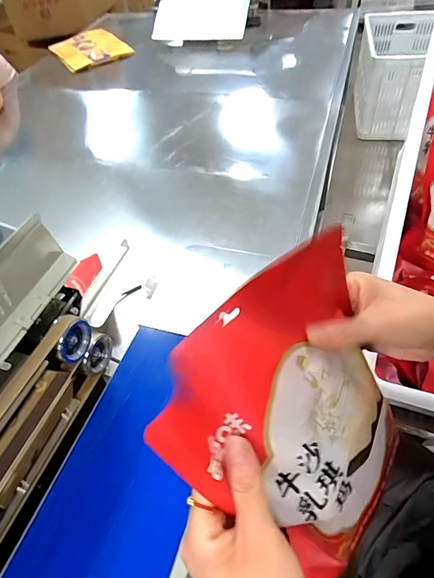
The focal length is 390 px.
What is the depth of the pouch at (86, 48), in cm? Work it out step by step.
Edges: (48, 47), (134, 52)
Actual size: about 34.8 cm
Size in pixels = sqrt((134 - 48)^2 + (52 - 47)^2) = 86 px
Depth = focal length * actual size / size in pixels = 390 * 34.8 / 86 = 157.8 cm
